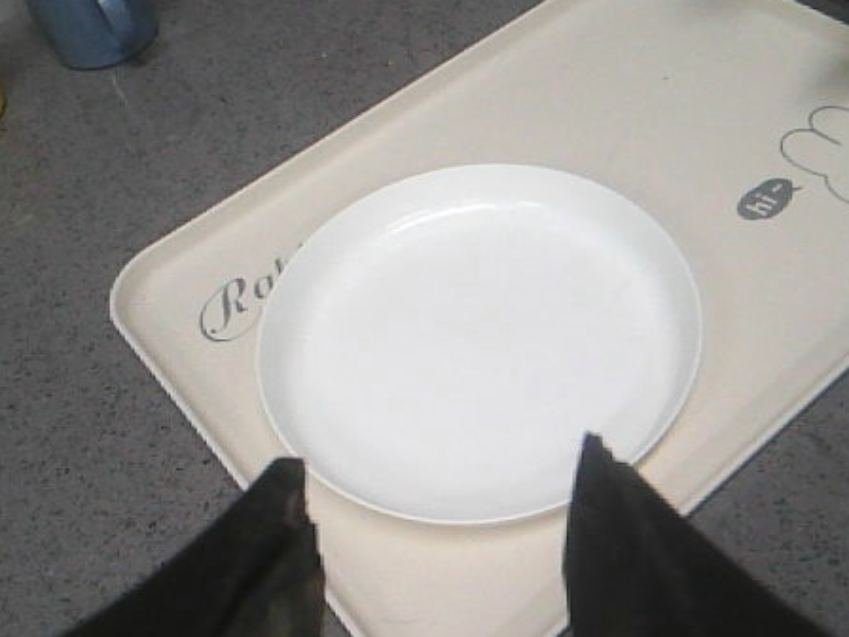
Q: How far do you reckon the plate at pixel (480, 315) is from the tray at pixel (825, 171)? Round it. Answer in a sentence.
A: They're about 7 inches apart.
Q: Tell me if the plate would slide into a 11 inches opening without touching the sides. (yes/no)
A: yes
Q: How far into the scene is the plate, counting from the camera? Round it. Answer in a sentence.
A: The depth is 16 inches.
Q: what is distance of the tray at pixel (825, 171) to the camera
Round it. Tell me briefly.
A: Roughly 17 inches from the viewpoint.
